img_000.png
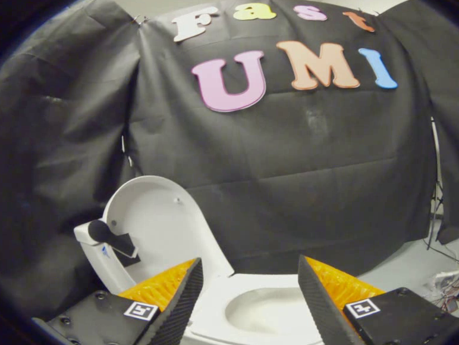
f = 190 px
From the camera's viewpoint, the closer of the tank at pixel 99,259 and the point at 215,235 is the tank at pixel 99,259.
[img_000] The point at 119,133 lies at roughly 70 centimeters from the camera.
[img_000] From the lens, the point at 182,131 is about 77 centimeters away.
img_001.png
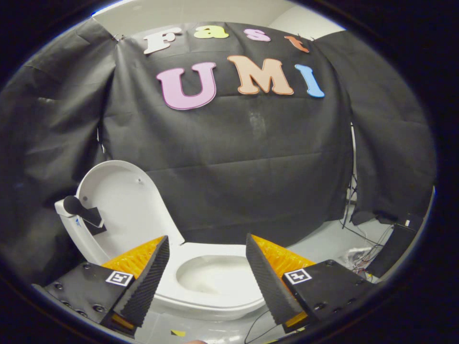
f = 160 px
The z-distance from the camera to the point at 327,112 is 76 centimeters.
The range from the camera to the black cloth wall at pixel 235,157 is 72 centimeters.
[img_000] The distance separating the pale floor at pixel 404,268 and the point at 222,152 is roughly 111 centimeters.
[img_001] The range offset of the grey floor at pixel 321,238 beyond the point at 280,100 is 13 centimeters.
